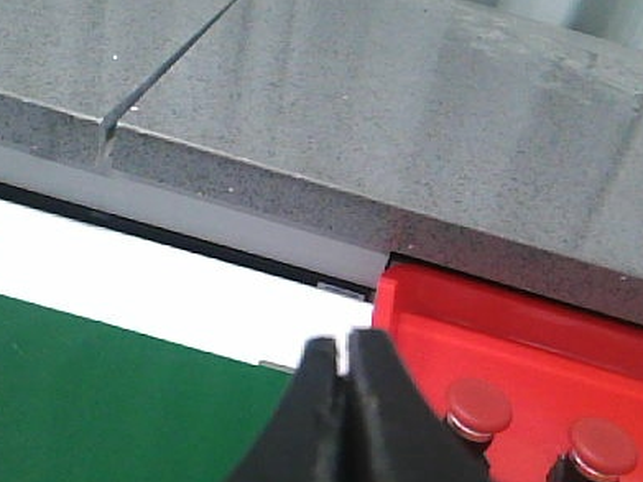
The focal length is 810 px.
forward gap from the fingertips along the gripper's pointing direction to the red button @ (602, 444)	26 cm
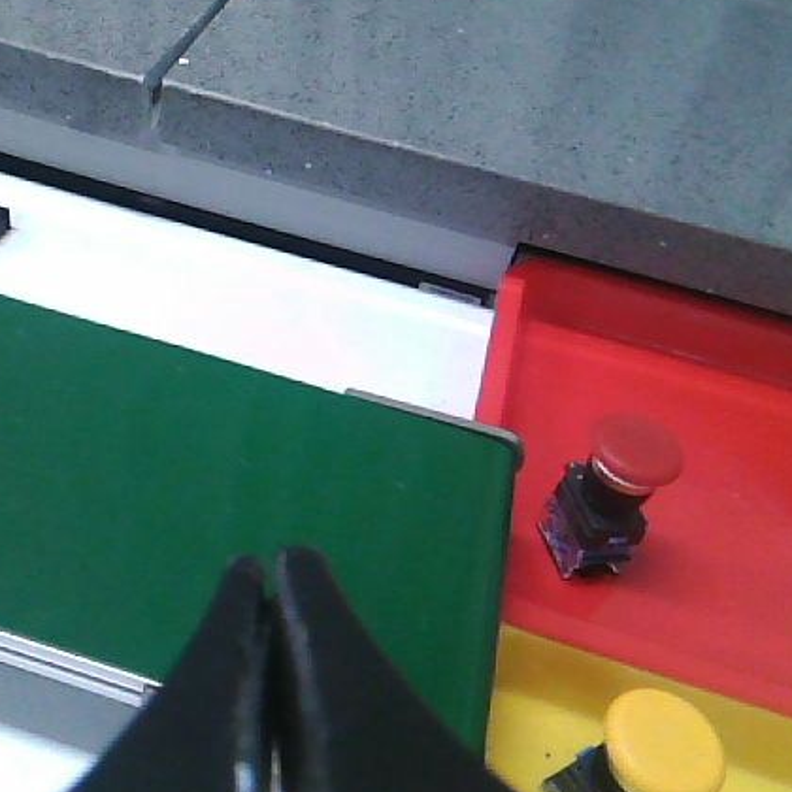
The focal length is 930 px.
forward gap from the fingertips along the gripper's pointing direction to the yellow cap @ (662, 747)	14 cm
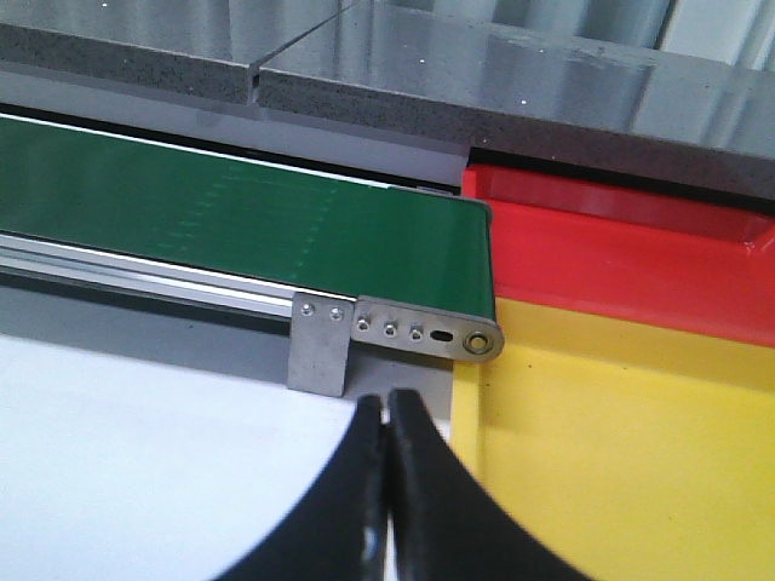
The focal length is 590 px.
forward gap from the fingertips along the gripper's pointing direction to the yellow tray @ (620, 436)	20 cm
